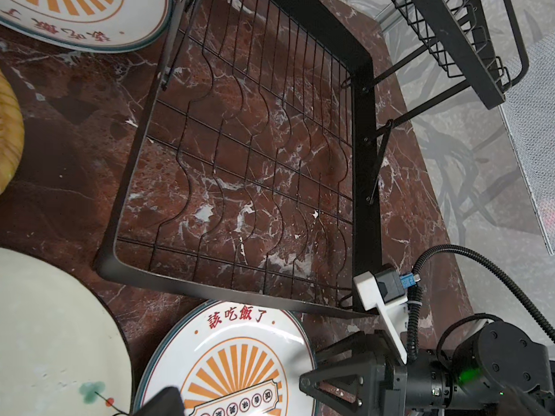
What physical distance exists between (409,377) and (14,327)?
1.022ft

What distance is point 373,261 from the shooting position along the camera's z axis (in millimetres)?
389

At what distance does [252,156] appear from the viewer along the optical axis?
1.333 feet

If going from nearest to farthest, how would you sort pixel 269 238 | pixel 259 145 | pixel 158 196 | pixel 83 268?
pixel 83 268 < pixel 158 196 < pixel 269 238 < pixel 259 145

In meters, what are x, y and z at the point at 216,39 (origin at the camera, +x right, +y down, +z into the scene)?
(-0.070, -0.195, 0.428)

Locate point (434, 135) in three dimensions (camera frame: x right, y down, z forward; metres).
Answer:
(0.390, -0.169, 0.732)

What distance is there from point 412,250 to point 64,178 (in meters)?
0.51

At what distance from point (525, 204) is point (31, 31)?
0.79 m

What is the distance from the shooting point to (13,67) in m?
0.30

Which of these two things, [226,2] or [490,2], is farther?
[490,2]

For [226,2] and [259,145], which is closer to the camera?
[259,145]

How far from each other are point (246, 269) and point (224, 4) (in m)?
0.33

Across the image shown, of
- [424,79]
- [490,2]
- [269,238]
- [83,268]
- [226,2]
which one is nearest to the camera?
[83,268]

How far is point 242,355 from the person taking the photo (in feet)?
1.04

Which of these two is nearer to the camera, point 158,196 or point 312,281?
point 158,196

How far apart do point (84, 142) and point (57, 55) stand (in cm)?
7.4

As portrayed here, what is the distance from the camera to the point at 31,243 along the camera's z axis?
10.44 inches

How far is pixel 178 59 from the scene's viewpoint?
1.264ft

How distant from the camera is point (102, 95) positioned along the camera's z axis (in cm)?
32.6

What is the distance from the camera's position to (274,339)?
34.0 centimetres

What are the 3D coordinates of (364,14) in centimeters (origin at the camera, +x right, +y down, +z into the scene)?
(20.4, -41.5, 72.4)

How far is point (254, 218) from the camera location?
380 mm

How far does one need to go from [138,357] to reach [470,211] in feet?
2.32
